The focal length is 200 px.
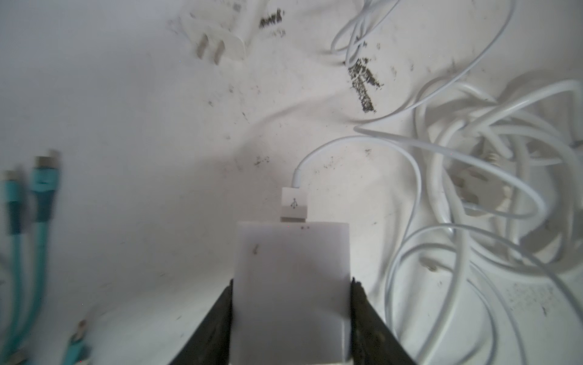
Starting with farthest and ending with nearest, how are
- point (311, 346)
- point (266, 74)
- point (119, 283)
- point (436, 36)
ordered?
1. point (436, 36)
2. point (266, 74)
3. point (119, 283)
4. point (311, 346)

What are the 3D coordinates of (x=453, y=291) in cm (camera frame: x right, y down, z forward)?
(10.3, 6.7, 12.9)

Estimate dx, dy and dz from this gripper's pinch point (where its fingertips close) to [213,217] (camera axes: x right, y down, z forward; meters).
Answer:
(-0.053, -0.025, 0.050)

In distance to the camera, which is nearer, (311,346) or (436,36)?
(311,346)

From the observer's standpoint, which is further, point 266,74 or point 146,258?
point 266,74

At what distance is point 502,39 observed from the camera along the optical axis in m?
0.195

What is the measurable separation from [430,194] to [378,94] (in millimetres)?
86

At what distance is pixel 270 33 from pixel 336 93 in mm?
73

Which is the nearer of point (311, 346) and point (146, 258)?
point (311, 346)

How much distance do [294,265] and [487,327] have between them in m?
0.175

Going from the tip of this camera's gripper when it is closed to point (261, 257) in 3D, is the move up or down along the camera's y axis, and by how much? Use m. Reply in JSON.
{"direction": "up", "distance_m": 0.021}

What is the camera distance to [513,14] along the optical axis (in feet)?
0.656

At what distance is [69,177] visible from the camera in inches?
5.44

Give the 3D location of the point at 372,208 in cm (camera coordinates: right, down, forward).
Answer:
(6.3, 2.1, 15.6)

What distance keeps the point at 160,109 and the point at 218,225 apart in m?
0.091

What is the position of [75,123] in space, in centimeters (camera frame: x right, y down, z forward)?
(-15.1, -3.6, 14.4)

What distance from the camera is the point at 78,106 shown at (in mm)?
146

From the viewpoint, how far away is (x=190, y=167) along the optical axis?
148 mm

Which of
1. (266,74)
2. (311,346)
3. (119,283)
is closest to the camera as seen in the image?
(311,346)

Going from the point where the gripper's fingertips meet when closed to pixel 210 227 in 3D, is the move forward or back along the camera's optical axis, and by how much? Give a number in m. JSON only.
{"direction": "forward", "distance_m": 0.049}

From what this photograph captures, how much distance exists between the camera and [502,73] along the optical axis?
0.189 metres

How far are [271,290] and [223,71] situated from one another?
15.2 centimetres

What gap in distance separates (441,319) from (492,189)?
87 mm

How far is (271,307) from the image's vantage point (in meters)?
0.079

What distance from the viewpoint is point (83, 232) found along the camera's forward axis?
0.440 ft

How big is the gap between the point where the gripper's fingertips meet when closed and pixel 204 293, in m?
0.073

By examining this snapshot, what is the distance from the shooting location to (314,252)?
0.083 m
